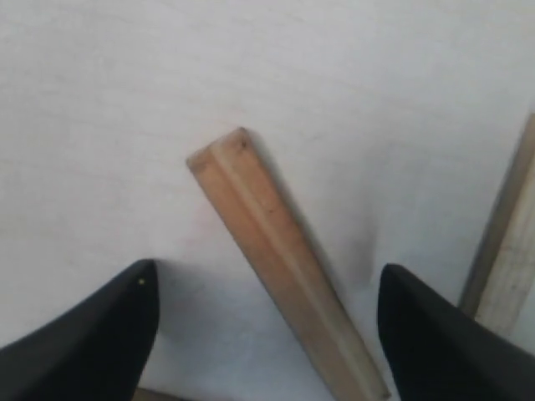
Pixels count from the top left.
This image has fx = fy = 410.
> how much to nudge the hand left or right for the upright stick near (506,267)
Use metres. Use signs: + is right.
0.083
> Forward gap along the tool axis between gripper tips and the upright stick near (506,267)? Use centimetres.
2.6
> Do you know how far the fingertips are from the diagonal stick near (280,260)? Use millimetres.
10
